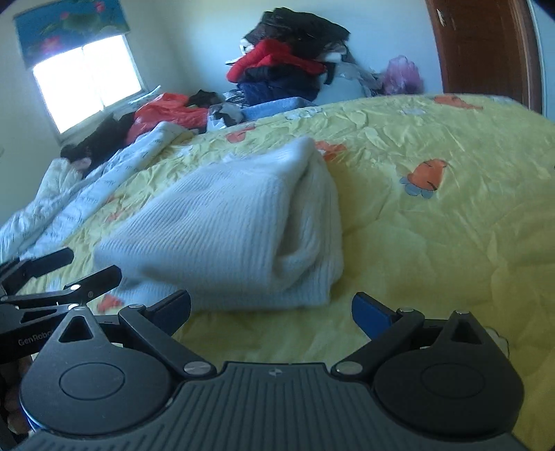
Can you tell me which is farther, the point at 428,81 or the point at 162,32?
the point at 162,32

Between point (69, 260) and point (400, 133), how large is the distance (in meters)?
0.50

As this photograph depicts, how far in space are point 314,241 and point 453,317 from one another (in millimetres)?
119

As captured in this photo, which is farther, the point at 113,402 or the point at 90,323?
the point at 90,323

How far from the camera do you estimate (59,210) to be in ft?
1.80

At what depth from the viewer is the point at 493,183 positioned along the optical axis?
216mm

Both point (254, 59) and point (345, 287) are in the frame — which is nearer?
point (345, 287)

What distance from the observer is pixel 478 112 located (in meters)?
0.37

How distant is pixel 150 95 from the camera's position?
1985 millimetres

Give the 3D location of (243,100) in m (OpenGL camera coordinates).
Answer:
(-0.193, 0.879, -1.586)

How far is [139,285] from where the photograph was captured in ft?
0.77

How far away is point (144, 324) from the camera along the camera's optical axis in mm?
73

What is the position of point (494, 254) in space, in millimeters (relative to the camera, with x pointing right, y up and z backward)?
(185, -19, -157)

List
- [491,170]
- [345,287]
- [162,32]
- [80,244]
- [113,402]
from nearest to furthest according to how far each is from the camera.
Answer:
[113,402]
[345,287]
[491,170]
[80,244]
[162,32]

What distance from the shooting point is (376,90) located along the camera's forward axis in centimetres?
162.4

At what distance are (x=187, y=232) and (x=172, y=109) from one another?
3.275 ft

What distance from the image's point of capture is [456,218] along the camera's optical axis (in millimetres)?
204

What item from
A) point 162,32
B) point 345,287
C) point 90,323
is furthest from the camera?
point 162,32

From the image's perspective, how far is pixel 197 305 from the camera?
8.15 inches

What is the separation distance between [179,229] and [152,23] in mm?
3263

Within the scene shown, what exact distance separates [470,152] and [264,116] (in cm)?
73.8

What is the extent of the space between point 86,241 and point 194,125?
26.91 inches

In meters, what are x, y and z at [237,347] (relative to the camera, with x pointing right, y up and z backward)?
(-0.026, -0.086, -0.178)
